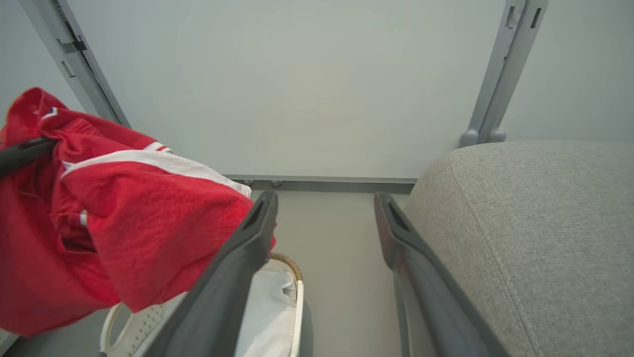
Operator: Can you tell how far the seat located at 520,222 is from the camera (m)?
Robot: 0.24 metres
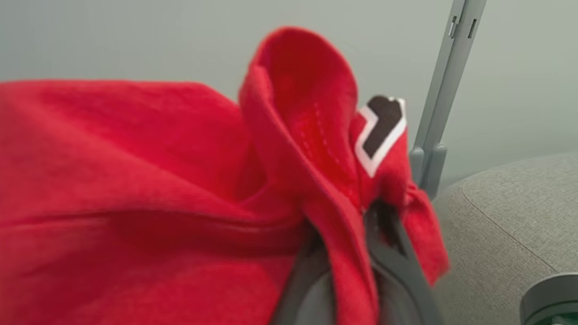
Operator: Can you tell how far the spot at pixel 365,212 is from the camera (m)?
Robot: 0.09 metres
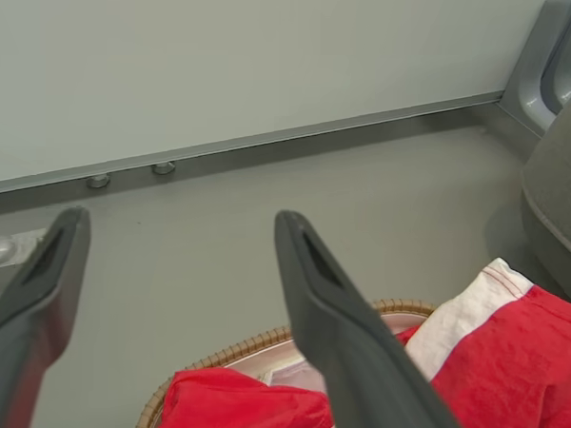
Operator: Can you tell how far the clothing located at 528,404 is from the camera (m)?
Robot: 0.34 metres
